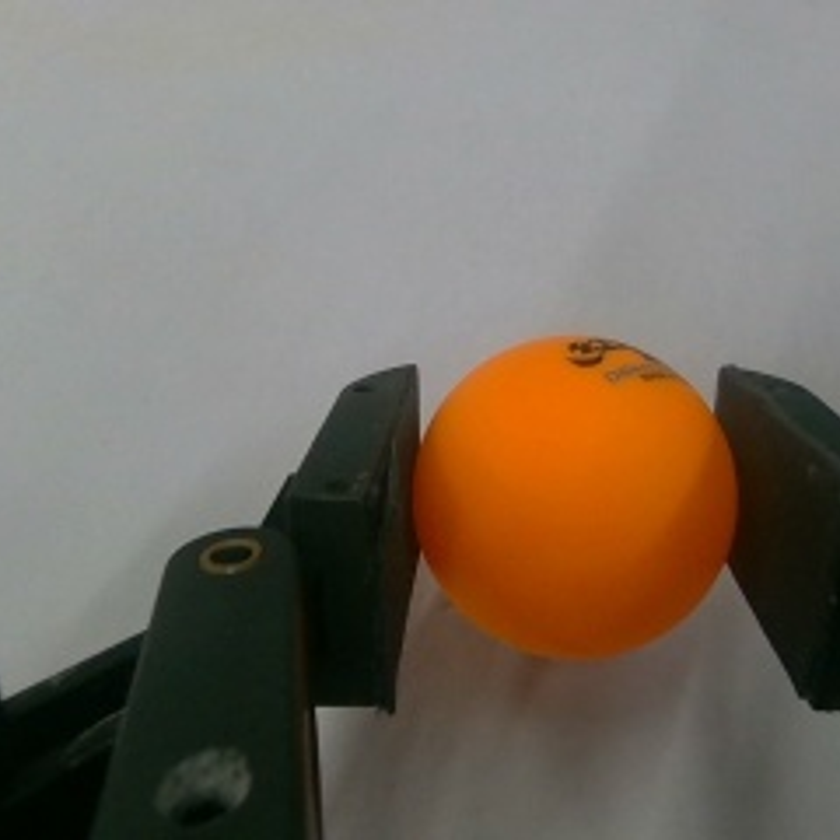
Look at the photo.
Width across the orange ping-pong ball, please. Give it in centimetres. No need to be exact.
4 cm
Tell me how far into the scene the orange ping-pong ball sits, measured from the camera. Give it in centimetres. No need to be exact.
8 cm
